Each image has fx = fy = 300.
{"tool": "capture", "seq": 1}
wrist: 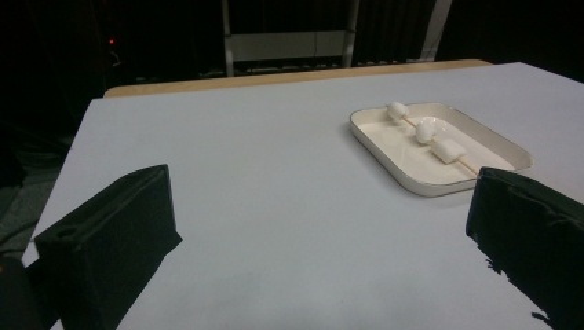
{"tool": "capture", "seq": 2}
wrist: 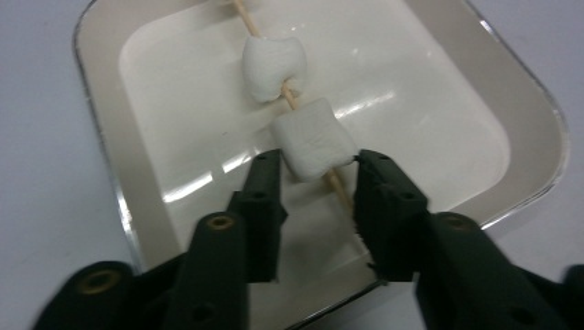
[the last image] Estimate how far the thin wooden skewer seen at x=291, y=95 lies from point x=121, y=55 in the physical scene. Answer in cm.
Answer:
8.3 centimetres
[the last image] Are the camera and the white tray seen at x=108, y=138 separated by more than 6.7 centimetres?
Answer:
yes
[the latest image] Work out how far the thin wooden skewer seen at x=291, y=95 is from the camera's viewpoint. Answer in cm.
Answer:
11.4 centimetres
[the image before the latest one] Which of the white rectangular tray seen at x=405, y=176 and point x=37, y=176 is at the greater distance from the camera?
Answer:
point x=37, y=176
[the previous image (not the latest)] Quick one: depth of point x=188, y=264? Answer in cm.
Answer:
20.4 centimetres
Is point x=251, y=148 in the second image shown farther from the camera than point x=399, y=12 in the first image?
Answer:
no
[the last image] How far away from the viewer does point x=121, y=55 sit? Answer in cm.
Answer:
13.5 centimetres
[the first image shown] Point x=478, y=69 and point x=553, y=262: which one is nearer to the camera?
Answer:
point x=553, y=262
